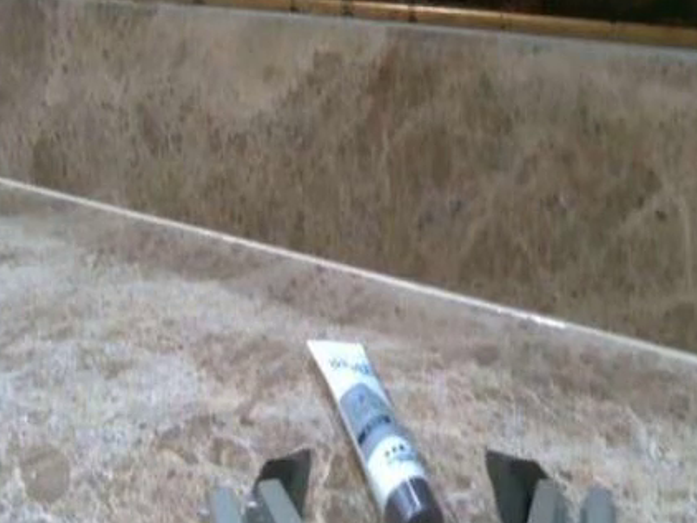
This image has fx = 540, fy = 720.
**Question:** Is the surface at (403,139) nearer than 46 cm to the camera or not? Return a boolean.
**Answer:** true

**Question:** Can you tell me which is farther away, the surface at (289,109) or the white tube located at (364,406)?
**Answer:** the surface at (289,109)

**Question:** Could you estimate how far the surface at (469,225) is from the camera? A rough figure will do.
**Answer:** 32 cm

**Question:** Is the surface at (635,426) more in the foreground than the surface at (197,320)? Return a boolean.
**Answer:** true

